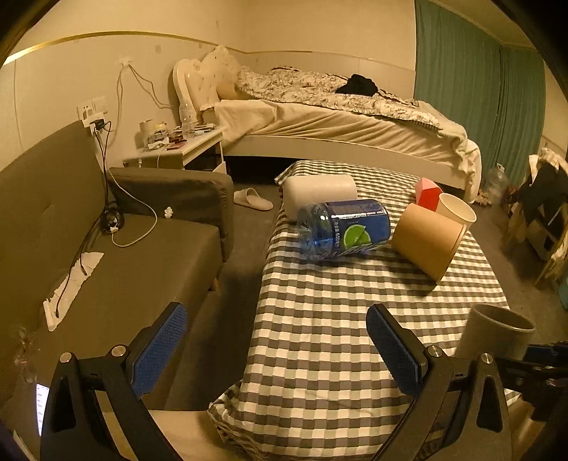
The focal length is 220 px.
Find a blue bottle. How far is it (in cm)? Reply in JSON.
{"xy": [332, 229], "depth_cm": 23.3}
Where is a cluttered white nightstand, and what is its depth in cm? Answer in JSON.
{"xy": [162, 157], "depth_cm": 79.8}
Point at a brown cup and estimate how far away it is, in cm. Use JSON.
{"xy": [426, 237], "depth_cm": 21.9}
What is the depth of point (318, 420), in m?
0.135
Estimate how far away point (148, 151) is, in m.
0.839
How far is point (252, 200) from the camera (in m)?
1.300
